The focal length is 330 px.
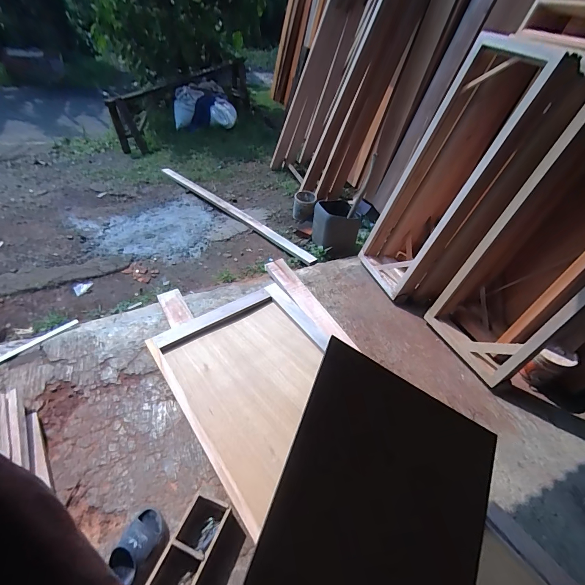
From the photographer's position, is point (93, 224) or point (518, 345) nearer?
point (518, 345)

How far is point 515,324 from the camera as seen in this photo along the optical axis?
63.84 inches

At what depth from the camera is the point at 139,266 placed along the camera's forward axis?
2.15m

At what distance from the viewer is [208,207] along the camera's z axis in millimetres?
2798

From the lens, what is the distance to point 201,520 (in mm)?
1083

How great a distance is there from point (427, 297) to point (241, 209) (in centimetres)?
171.1

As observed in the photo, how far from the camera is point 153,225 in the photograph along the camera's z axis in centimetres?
252.2

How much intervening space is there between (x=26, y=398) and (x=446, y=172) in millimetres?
2362

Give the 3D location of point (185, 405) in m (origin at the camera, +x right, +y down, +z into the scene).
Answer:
(-0.446, 0.472, 1.384)

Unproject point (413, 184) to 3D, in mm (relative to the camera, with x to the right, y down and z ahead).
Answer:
(718, -638, 1964)

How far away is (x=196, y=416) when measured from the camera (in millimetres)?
1356

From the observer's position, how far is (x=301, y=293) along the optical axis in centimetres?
187.3

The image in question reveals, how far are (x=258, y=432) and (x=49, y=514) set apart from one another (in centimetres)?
104.6

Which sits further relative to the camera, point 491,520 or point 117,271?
point 117,271

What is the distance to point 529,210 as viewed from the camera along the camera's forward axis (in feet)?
5.07

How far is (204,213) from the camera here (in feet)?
8.97

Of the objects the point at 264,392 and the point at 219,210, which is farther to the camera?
the point at 219,210

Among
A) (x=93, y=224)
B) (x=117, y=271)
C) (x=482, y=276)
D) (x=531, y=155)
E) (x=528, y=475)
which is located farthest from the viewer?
(x=93, y=224)

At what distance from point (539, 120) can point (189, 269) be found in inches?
77.84

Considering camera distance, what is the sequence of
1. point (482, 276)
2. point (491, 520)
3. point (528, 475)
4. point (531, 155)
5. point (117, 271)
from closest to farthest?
point (491, 520) → point (528, 475) → point (531, 155) → point (482, 276) → point (117, 271)

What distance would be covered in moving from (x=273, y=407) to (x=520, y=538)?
3.149 feet

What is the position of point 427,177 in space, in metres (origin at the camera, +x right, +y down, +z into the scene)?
(0.790, -0.671, 1.944)

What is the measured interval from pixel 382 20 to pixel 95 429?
2.90 metres
